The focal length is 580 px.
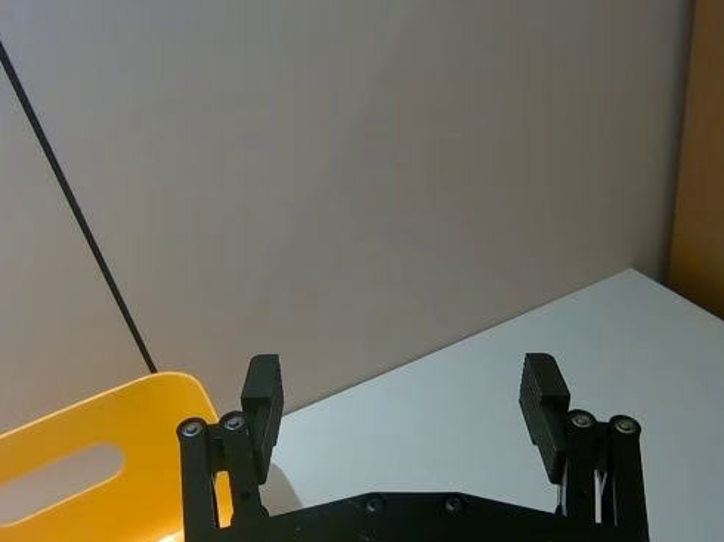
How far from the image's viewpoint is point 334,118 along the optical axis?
373 millimetres

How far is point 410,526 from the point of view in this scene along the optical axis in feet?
0.387

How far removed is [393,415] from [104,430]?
8.06 inches

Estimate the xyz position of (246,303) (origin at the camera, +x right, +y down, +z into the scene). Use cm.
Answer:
(-8.2, 2.3, 41.1)

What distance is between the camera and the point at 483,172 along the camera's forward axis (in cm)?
43.4

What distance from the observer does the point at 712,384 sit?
16.62 inches

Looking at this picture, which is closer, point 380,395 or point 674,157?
point 380,395

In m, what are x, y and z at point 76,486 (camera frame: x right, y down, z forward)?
(-0.208, 0.157, 0.425)

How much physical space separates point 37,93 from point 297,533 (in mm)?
288

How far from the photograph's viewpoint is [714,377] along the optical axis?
0.429 metres

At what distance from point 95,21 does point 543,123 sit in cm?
30.7

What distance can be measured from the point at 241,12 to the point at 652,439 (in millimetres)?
378

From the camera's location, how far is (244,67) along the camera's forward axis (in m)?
0.338

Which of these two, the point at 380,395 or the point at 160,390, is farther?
the point at 380,395

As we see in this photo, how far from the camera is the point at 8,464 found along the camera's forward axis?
0.328 meters

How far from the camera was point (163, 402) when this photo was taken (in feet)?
1.158

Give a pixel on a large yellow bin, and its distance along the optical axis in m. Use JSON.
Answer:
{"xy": [42, 494], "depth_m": 0.418}

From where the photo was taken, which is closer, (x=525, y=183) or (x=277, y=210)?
(x=277, y=210)
